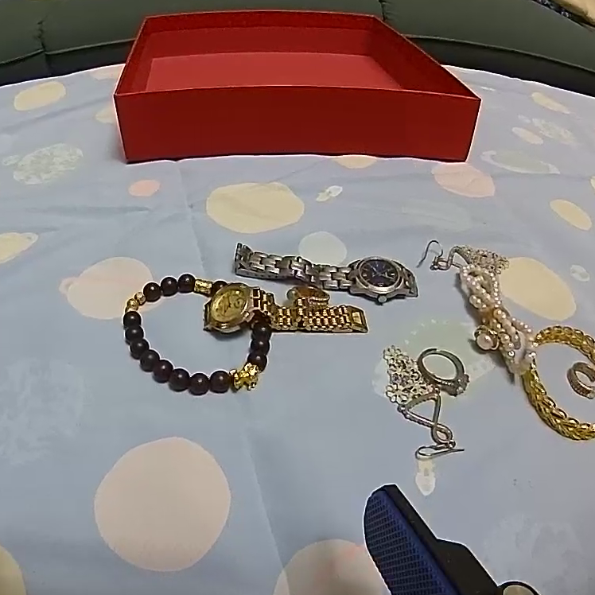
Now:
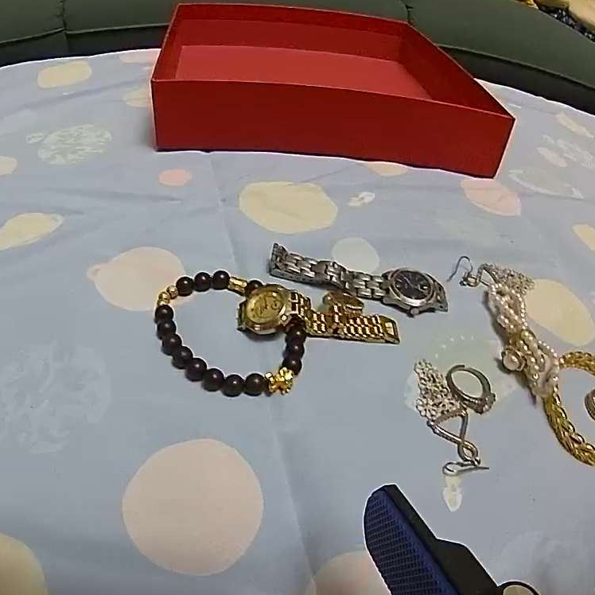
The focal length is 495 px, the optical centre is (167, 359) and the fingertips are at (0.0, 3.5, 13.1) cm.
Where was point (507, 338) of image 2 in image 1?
[480, 318]
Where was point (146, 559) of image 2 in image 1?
[119, 558]
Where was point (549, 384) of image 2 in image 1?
[526, 361]
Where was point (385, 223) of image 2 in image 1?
[353, 215]
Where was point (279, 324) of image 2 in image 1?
[243, 322]
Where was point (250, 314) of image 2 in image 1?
[215, 314]
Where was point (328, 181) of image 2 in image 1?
[295, 179]
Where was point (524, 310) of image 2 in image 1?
[498, 289]
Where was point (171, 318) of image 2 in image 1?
[138, 324]
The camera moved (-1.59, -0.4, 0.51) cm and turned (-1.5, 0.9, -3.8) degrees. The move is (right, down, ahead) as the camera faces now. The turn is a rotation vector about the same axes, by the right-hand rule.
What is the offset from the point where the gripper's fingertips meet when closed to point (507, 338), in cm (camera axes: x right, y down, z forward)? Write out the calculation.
Same point in image 1: (480, 318)
Lens distortion: too large to triangulate
Depth by eye ≈ 19.1 cm
Right of the camera ≈ 15.9 cm
Down from the camera ≈ -1.0 cm
Offset = (right, down, depth) - fingertips = (15.9, -1.0, 19.1) - (0.0, 3.5, 13.1) = (15.9, -4.5, 6.0) cm
Between the fingers? no
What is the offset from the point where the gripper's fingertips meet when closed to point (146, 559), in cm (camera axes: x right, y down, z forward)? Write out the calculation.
Same point in image 1: (119, 558)
Lens distortion: too large to triangulate
Depth by eye ≈ 14.8 cm
Right of the camera ≈ -0.7 cm
Down from the camera ≈ 6.4 cm
Offset = (right, down, depth) - fingertips = (-0.7, 6.4, 14.8) - (0.0, 3.5, 13.1) = (-0.7, 2.9, 1.7) cm
Between the fingers? no
